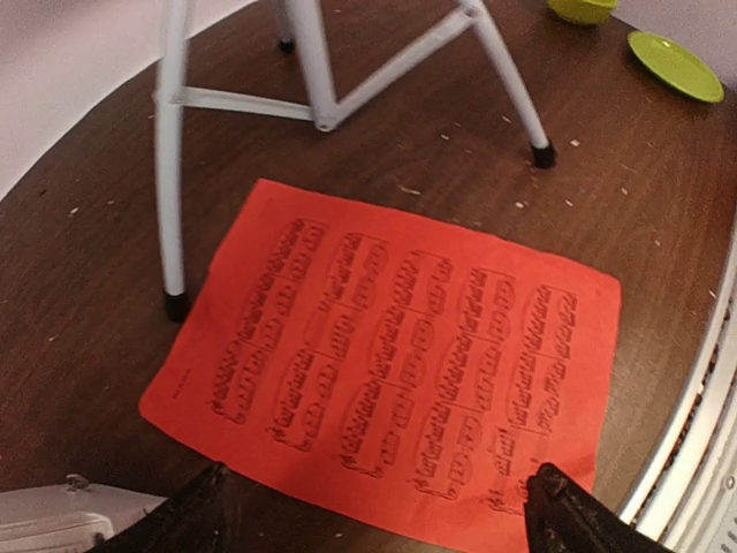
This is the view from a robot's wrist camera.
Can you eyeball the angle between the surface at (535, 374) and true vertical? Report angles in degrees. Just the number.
89

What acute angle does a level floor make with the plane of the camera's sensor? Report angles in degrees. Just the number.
26

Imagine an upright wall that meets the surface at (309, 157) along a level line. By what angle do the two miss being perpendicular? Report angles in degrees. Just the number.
0

